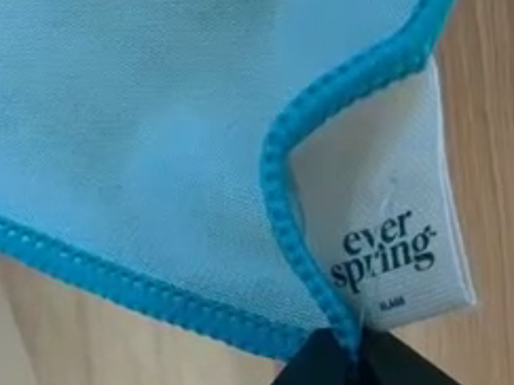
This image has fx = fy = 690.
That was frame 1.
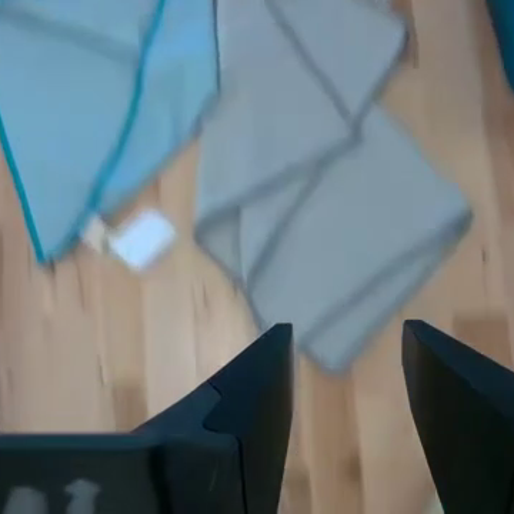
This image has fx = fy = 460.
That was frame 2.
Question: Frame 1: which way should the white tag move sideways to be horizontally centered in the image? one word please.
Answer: Left

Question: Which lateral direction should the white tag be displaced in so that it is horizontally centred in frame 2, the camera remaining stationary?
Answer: Right

